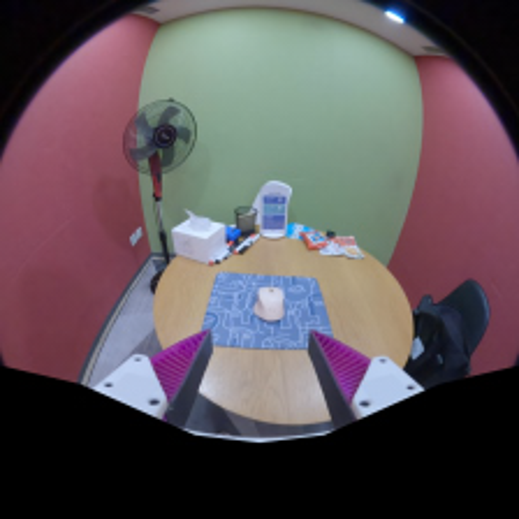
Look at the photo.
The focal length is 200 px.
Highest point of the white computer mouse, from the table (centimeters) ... 4.5
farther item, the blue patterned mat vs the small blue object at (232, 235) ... small blue object
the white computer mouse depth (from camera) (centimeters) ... 45.1
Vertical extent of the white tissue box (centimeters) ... 9.4
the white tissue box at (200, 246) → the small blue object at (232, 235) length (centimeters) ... 15.6
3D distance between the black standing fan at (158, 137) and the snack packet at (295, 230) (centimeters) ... 83.4
